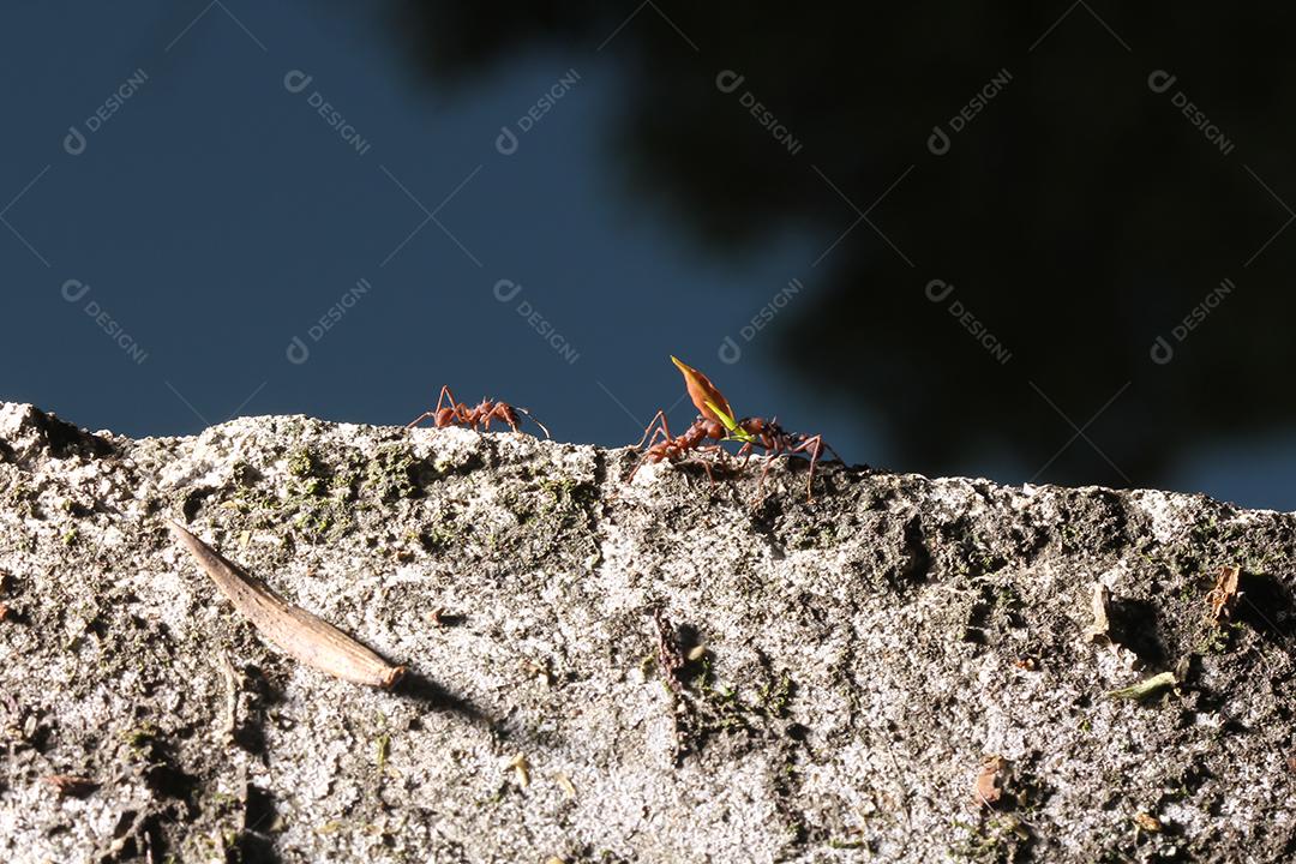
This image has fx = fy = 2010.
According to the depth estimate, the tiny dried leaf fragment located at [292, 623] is 16.9 centimeters from the camera.
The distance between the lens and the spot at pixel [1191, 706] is 16.9 centimeters.
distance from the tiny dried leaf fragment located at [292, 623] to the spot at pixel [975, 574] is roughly 5.9 centimeters
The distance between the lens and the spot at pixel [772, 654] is 17.0 centimeters.
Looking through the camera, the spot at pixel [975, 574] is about 17.5 centimeters away.
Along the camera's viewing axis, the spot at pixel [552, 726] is 16.6 centimeters out.
